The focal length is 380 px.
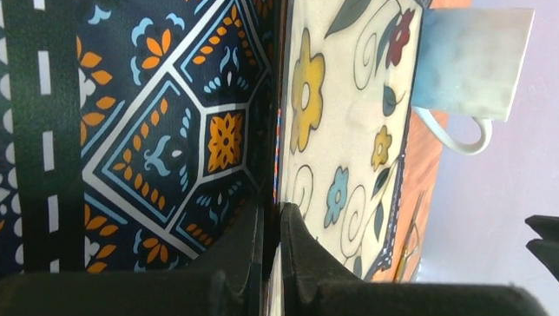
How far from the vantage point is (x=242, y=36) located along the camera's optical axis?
0.13 meters

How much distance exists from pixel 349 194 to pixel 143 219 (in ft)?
0.48

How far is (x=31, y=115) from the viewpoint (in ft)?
0.24

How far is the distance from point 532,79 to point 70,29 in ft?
2.79

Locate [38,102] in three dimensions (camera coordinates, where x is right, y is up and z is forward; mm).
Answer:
(-48, 11, 73)

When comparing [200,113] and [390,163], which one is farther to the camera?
[390,163]

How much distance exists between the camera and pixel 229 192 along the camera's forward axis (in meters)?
0.14

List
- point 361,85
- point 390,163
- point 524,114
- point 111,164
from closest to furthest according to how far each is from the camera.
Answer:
1. point 111,164
2. point 361,85
3. point 390,163
4. point 524,114

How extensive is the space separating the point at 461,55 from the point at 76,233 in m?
0.28

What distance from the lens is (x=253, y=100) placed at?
141mm

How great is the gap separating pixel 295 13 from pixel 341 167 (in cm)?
9.8

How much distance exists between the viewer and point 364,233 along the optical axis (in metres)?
0.27

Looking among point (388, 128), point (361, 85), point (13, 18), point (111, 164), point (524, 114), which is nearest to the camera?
point (13, 18)

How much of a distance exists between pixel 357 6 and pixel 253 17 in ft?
0.25

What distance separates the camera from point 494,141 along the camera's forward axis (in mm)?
781

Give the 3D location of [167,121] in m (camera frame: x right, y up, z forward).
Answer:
(-0.031, 0.010, 0.105)

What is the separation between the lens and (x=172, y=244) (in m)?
0.12

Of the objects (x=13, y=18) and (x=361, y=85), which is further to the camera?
(x=361, y=85)

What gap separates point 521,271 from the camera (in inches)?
31.54

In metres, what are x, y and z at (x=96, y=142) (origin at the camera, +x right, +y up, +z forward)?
(-0.043, 0.004, 0.087)

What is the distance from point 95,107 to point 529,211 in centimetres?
89.3

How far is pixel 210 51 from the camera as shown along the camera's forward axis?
0.11 meters

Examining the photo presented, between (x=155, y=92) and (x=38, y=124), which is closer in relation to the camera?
(x=38, y=124)
